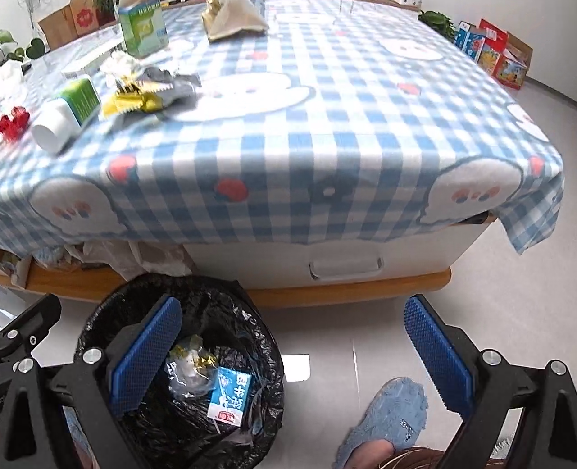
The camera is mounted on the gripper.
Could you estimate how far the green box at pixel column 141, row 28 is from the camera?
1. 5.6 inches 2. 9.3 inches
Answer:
2
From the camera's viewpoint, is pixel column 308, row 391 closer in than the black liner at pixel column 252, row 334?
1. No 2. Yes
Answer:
1
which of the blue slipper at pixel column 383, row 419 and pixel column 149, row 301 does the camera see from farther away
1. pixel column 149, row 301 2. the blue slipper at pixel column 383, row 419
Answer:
2
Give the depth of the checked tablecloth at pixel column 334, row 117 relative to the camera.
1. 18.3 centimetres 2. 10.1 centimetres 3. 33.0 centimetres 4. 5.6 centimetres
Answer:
1
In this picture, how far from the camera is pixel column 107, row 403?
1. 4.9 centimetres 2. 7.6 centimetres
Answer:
1
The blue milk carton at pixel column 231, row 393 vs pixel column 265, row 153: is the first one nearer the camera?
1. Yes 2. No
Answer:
2
